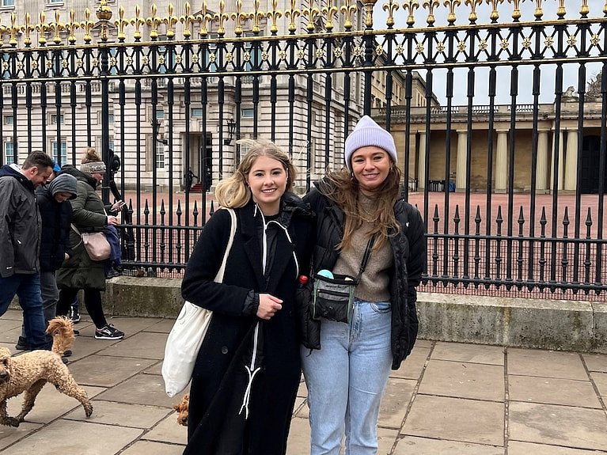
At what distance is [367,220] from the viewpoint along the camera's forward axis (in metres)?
2.83

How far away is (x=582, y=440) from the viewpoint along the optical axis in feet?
13.1

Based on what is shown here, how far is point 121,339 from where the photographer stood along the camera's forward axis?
631 centimetres

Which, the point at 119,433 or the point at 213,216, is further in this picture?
the point at 119,433

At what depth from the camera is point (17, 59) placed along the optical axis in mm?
7514

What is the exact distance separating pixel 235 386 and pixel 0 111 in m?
6.08

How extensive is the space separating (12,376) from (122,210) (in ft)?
11.8

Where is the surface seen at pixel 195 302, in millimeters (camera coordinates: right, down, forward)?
(-461, 319, 2787)

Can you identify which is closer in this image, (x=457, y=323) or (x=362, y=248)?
(x=362, y=248)

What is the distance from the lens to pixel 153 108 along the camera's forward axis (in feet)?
23.1

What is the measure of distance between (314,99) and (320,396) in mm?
10647

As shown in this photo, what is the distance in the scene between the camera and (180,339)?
2.85m

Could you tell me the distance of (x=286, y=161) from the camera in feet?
9.45

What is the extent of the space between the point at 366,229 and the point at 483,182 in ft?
137

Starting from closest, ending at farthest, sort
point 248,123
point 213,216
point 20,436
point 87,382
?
point 213,216 → point 20,436 → point 87,382 → point 248,123

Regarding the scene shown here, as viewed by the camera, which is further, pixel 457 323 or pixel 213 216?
pixel 457 323

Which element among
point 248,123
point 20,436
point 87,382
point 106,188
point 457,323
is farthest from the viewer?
point 248,123

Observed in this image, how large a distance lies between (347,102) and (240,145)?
3.87m

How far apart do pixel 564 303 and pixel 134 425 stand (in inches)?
159

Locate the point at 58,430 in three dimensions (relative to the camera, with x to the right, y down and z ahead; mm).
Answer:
(-1529, 1272, 4101)

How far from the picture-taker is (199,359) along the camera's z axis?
9.33ft

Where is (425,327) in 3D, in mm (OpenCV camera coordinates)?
(1179, 965, 6348)

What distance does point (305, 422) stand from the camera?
168 inches
